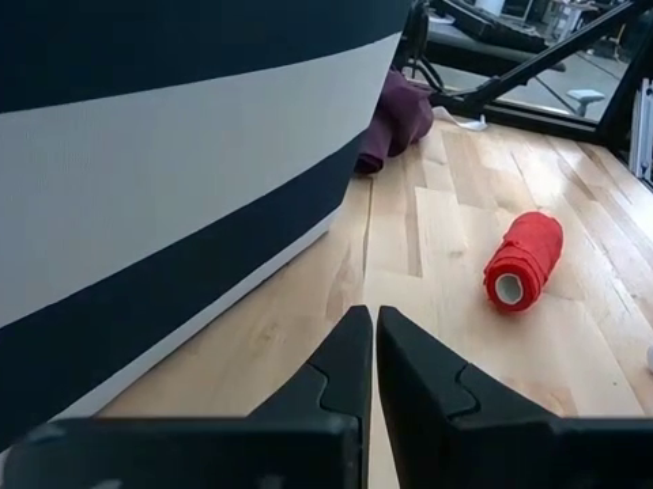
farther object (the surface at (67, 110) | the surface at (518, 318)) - the surface at (518, 318)
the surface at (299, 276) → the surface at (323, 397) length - 25.5 cm
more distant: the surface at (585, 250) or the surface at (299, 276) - the surface at (585, 250)
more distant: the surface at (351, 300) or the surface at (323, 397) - the surface at (351, 300)
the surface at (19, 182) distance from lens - 10.6 cm
